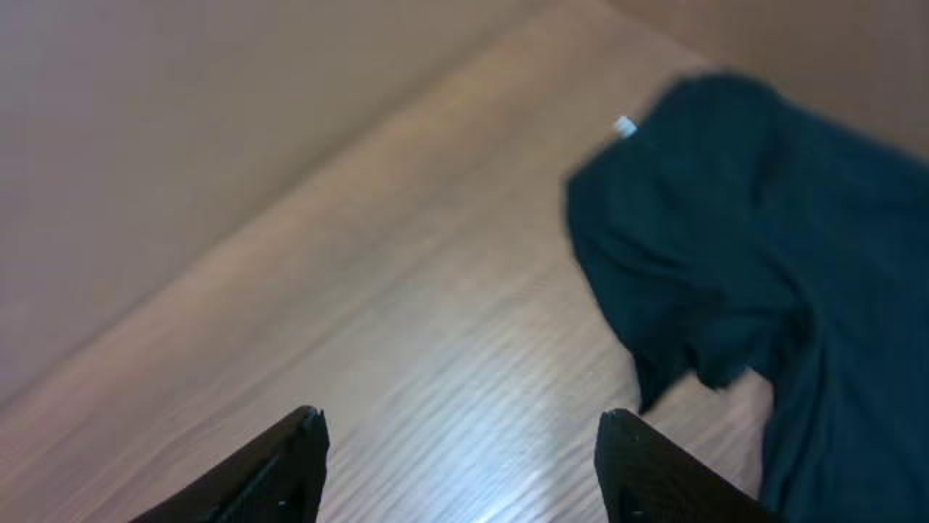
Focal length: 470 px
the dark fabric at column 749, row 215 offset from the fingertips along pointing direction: 0.315 metres
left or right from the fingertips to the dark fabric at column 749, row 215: right
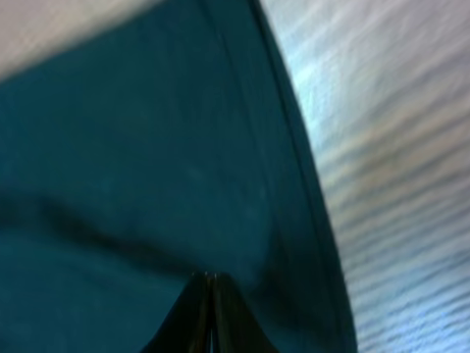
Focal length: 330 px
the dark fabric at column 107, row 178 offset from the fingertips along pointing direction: 0.102 metres
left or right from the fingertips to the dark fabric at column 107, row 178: left
